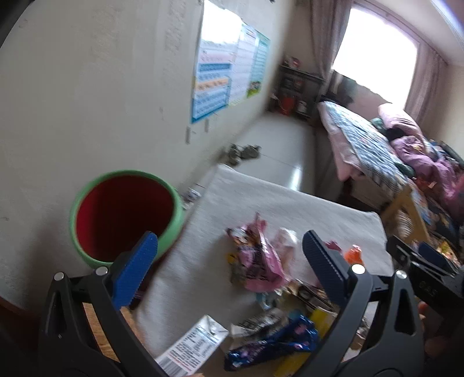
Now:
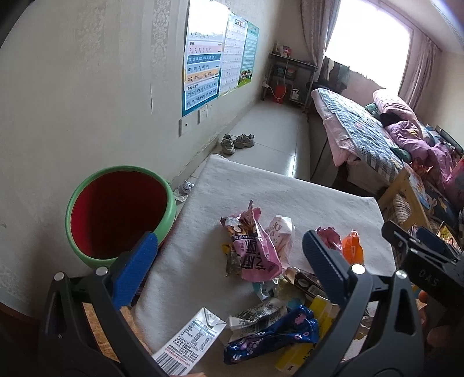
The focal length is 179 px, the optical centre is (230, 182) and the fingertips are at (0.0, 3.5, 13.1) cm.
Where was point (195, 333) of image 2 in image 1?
[197, 340]
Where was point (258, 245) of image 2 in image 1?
[263, 256]
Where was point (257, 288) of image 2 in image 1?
[260, 299]
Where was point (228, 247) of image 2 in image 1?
[233, 257]
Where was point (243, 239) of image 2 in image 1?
[248, 250]
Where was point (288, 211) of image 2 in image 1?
[292, 224]
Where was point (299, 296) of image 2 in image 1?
[300, 307]
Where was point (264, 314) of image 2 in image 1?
[266, 323]
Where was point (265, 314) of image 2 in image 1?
[267, 324]
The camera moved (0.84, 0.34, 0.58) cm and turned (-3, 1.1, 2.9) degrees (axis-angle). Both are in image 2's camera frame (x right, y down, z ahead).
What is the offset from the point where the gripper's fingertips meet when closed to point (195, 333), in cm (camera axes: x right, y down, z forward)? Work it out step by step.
Same point in image 1: (197, 340)
Lens distortion: too large to triangulate
Depth by eye ≈ 14.6 cm
Right of the camera ≈ -4.1 cm
Down from the camera ≈ 17.4 cm
Offset = (right, down, depth) - fingertips = (-4.1, 17.4, 14.6) - (0.0, 3.5, 13.1) = (-4.1, 13.9, 1.5) cm
Between the fingers? no
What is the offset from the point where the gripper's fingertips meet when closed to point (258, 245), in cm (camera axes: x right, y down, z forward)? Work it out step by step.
Same point in image 1: (263, 256)
Lens distortion: small
Corrected for the turn = (263, 256) rotated by (3, -1.1, -2.9) degrees = (262, 243)
Shift in x = 262 - 258 = 4 px, too small to triangulate
Depth by eye ≈ 23.3 cm
Right of the camera ≈ 3.8 cm
Down from the camera ≈ 8.7 cm
Offset = (right, down, depth) - fingertips = (3.8, 8.7, 23.3) - (0.0, 3.5, 13.1) = (3.8, 5.2, 10.2) cm
Between the fingers? no
